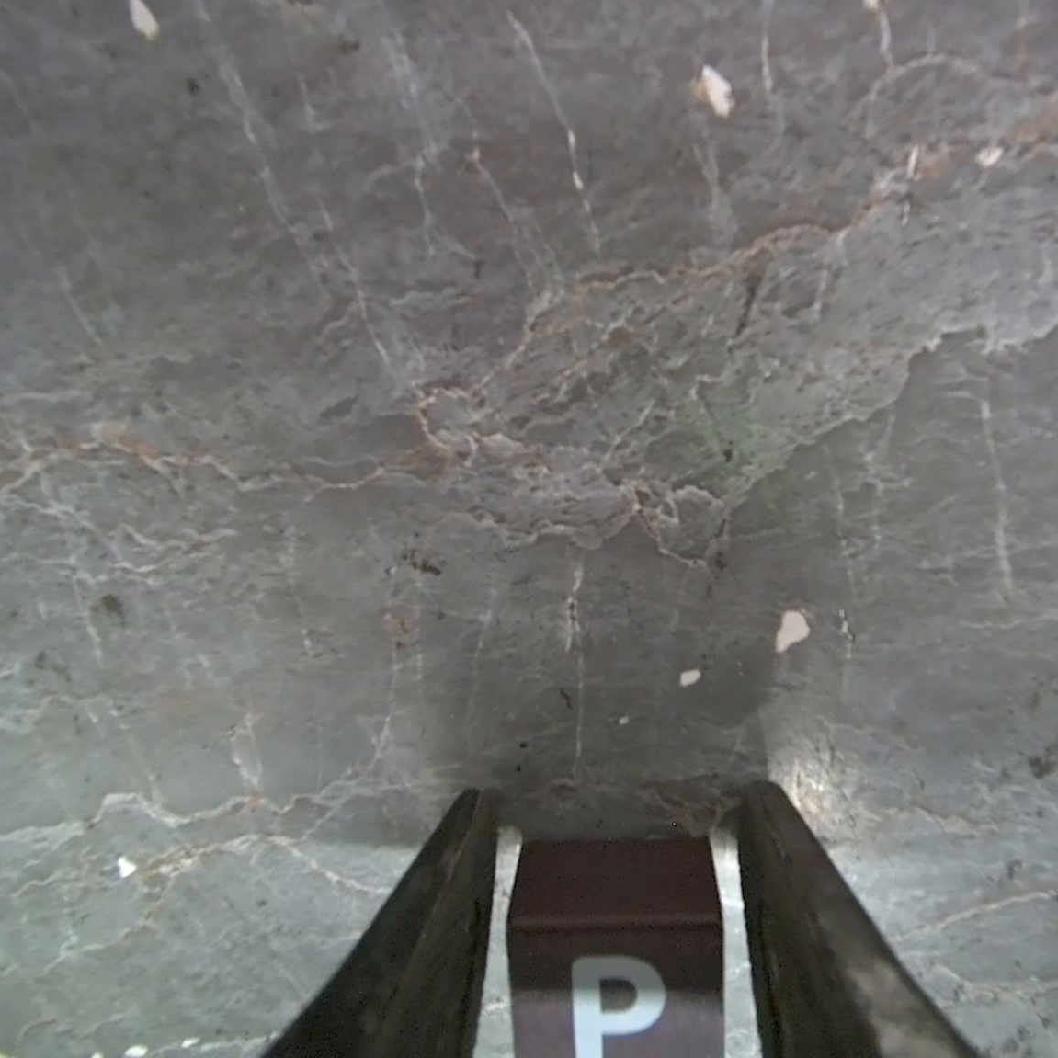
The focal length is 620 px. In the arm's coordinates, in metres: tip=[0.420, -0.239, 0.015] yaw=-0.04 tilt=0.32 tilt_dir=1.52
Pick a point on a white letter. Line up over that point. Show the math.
White letter: at (601, 968)
Going straight down, the gripper lands at: (617, 829)
Gap right in the image: about -0.002 m
Gap up in the image: about -0.009 m
Image right, in the arm's axes = (cos(yaw), sin(yaw)) = (cos(-0.04), sin(-0.04)) = (0.999, -0.040)
Image up, in the arm's axes = (-sin(yaw), cos(yaw)) = (0.040, 0.999)
Move = gap right * image right + gap up * image up = -0.002 * (0.999, -0.040) + (-0.009) * (0.040, 0.999) = (-0.002, -0.009) m
New position = tip + move = (0.420, -0.239) + (-0.002, -0.009) = (0.418, -0.248) m
Distance to move = sqrt((-0.002)^2 + (-0.009)^2) = 0.009 m
Lined up already (within 0.02 m)? 0.009 < 0.02, so yes
